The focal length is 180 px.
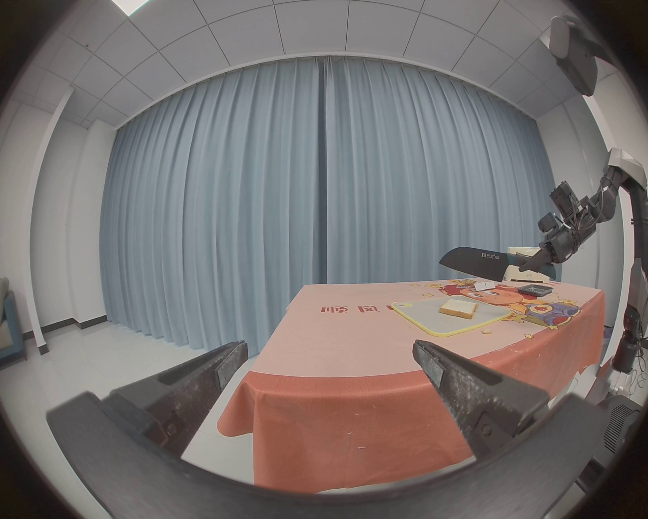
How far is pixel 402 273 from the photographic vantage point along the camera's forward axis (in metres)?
1.239

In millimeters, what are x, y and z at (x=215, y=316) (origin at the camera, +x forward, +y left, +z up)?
(1270, 904, -483)

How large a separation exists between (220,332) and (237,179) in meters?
1.236

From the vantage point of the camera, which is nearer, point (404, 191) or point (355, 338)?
point (355, 338)

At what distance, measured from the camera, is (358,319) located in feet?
1.179

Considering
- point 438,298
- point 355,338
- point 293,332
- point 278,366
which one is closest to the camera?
point 278,366

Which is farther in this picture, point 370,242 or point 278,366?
point 370,242

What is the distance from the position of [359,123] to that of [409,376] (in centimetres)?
160.0

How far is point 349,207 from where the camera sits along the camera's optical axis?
3.992ft

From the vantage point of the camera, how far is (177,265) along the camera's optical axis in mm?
1259

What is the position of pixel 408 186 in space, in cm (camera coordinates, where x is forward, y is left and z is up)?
(119.0, -62.6, 54.2)

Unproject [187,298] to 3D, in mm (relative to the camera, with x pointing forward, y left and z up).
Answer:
(1272, 1197, -350)

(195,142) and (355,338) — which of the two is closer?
(355,338)

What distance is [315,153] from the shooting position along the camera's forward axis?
1.180 meters

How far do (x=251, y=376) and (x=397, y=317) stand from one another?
0.986ft

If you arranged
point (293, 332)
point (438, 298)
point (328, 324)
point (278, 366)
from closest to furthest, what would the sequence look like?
1. point (278, 366)
2. point (293, 332)
3. point (328, 324)
4. point (438, 298)

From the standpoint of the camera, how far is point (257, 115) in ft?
3.915

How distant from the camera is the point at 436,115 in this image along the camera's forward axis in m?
1.166

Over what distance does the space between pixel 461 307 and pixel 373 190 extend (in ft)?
3.585

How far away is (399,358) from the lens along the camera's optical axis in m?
0.208

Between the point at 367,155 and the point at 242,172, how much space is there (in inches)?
38.13

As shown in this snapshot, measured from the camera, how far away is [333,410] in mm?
149

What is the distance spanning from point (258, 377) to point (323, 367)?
8.0 centimetres
